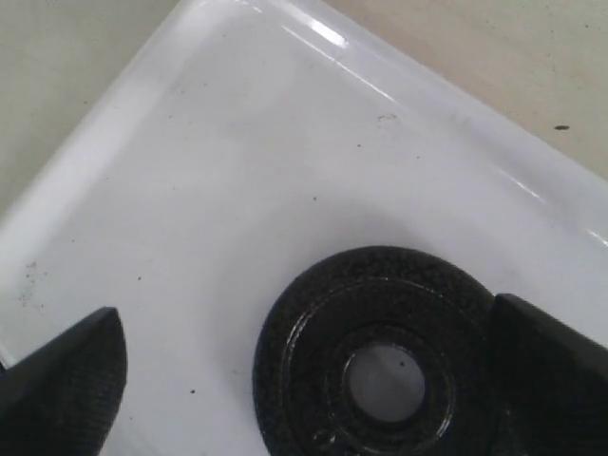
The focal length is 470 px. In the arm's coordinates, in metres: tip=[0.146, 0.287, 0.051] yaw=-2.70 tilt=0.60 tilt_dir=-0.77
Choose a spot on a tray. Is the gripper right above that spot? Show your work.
Tray: pixel (190, 143)
Where the gripper would land: (333, 330)
Gap right in the picture ~ -0.064 m
Gap up in the picture ~ 0.075 m
Picture right, in the arm's axes = (cos(yaw), sin(yaw)) = (cos(-2.70), sin(-2.70)) = (-0.904, -0.427)
Picture up, in the arm's axes = (-sin(yaw), cos(yaw)) = (0.427, -0.904)
Move = gap right * picture right + gap up * picture up = -0.064 * (-0.904, -0.427) + 0.075 * (0.427, -0.904) = (0.090, -0.040) m
Target = tip + move = (0.146, 0.287) + (0.090, -0.040) = (0.236, 0.247) m
Distance to move = sqrt(0.090**2 + (-0.040)**2) = 0.098 m
Lined up (within 0.02 m)? 0.098 >= 0.02, so no
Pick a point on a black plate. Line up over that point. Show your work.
Black plate: pixel (313, 343)
Where the gripper would land: (333, 330)
Gap right in the picture ~ -0.008 m
Gap up in the picture ~ -0.004 m
Picture right, in the arm's axes = (cos(yaw), sin(yaw)) = (cos(-2.70), sin(-2.70)) = (-0.904, -0.427)
Picture up, in the arm's axes = (-sin(yaw), cos(yaw)) = (0.427, -0.904)
Move = gap right * picture right + gap up * picture up = -0.008 * (-0.904, -0.427) + (-0.004) * (0.427, -0.904) = (0.006, 0.007) m
Target = tip + move = (0.146, 0.287) + (0.006, 0.007) = (0.152, 0.294) m
Distance to move = sqrt(0.006**2 + 0.007**2) = 0.009 m
Lined up to begin with (within 0.02 m)? 0.009 < 0.02, so yes
